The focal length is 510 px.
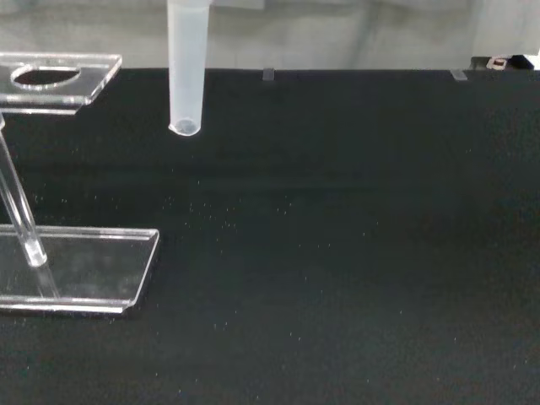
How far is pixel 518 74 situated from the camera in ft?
2.680

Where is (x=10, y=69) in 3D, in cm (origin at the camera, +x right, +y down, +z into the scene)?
(-18.0, -9.2, 35.8)

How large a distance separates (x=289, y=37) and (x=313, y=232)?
695mm

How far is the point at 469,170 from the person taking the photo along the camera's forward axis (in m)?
0.602

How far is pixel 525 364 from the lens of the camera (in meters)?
0.390

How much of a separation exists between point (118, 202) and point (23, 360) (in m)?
0.201

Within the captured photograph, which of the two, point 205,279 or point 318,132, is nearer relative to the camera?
point 205,279

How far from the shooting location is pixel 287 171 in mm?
600

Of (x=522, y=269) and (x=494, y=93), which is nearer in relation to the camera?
(x=522, y=269)

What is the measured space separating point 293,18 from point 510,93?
0.485m

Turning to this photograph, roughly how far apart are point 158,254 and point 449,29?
33.99 inches

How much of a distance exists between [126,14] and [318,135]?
60.7 centimetres

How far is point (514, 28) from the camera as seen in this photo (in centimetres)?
230.8

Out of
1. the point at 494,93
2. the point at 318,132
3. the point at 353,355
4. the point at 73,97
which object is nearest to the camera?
the point at 73,97

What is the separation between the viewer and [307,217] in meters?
0.531

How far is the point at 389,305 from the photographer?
43.6 cm

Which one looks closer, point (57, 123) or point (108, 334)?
point (108, 334)

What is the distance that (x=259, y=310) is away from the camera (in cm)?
43.1

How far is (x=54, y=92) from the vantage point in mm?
329

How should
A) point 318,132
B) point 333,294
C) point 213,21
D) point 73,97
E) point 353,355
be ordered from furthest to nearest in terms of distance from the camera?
1. point 213,21
2. point 318,132
3. point 333,294
4. point 353,355
5. point 73,97

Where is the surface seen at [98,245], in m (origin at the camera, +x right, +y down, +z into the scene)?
(-0.164, 0.040, 0.488)

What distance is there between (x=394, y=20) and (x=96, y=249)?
0.830 m

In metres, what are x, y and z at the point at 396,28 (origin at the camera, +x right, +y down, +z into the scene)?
(0.258, -0.365, 1.078)
